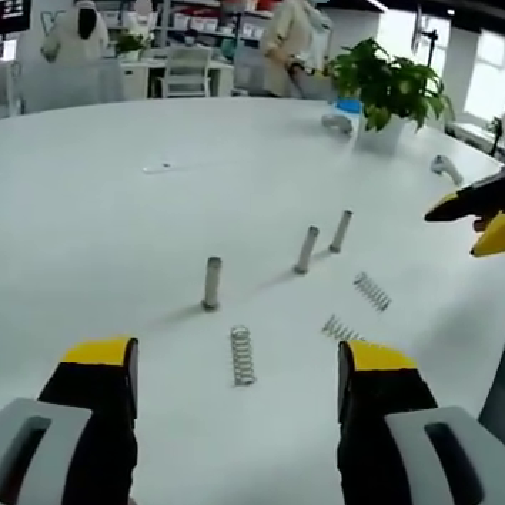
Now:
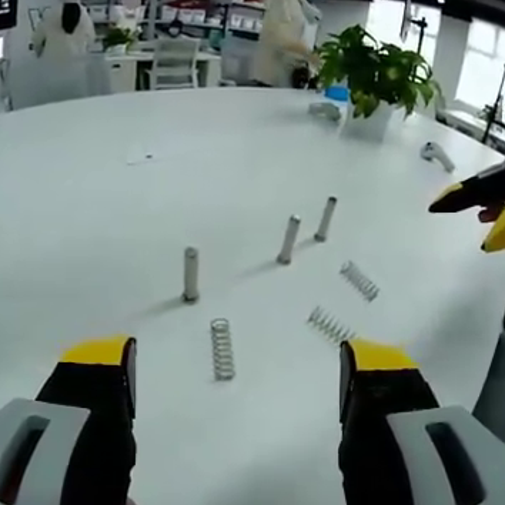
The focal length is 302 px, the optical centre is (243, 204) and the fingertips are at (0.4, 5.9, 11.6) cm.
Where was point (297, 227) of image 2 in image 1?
[315, 238]
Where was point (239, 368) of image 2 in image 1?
[258, 374]
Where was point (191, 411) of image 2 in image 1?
[210, 415]
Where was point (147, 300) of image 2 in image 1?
[165, 307]
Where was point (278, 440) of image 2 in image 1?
[293, 443]
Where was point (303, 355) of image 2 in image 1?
[317, 363]
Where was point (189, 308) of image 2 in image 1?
[209, 316]
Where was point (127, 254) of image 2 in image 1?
[146, 262]
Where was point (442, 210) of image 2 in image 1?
[439, 219]
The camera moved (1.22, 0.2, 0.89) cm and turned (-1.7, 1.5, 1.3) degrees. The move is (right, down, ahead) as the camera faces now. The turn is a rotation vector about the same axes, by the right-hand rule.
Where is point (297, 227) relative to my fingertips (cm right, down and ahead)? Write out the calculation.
In image 1: (315, 238)
Lens distortion: small
Without the rotation = (315, 238) rotated by (1.7, -1.5, -1.3) degrees = (307, 227)
Disparity in x = 307 - 297 = 10 px
Pixels from centre = 307 - 243 = 64 px
Depth = (focal length · move right - pixels from centre · move ahead) / disparity = (302 · 1.22 - 64 · 0.89) / 10 = (368.44 - 56.96) / 10 = 311.48 / 10 = 31.1 cm
Right of the camera = (x - centre x) · depth / focal length = (297 - 243) · 31.1 / 302 = 5.6 cm
Down from the camera = (y - centre y) · depth / focal length = (227 - 204) · 31.1 / 302 = 2.4 cm
From the fingertips = (right, down, depth) - fingertips = (5.6, 2.4, 31.1) - (0.4, 5.9, 11.6) = (5.2, -3.5, 19.5) cm
Between the fingers? no
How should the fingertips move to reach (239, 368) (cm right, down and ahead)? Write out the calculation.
In image 1: (258, 374)
Lens distortion: too large to triangulate
Depth by eye ≈ 21.2 cm
Right of the camera ≈ -0.3 cm
Down from the camera ≈ 12.9 cm
From the fingertips = (right, down, depth) - fingertips = (-0.3, 12.9, 21.2) - (0.4, 5.9, 11.6) = (-0.7, 7.0, 9.6) cm
Between the fingers? no
